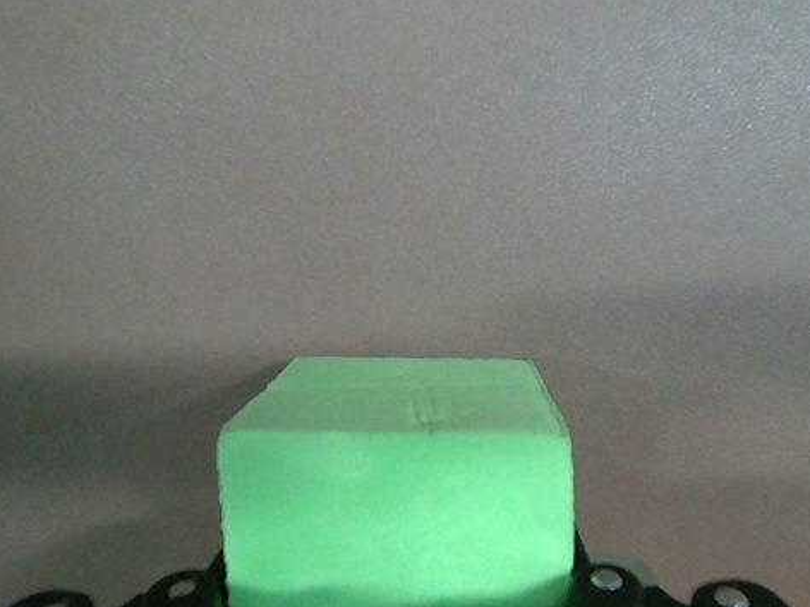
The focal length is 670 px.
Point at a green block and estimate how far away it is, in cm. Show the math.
Pixel: (395, 491)
Edge pixels: (223, 518), (572, 518)
Size in pixels = 572 - 223 = 349 px
Physical size ≈ 5.6 cm
Depth = focal length · physical size / size in pixels = 670 · 5.6 / 349 = 10.8 cm
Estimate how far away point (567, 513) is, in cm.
10.7
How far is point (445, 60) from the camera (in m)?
0.18
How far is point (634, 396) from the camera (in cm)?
18.4
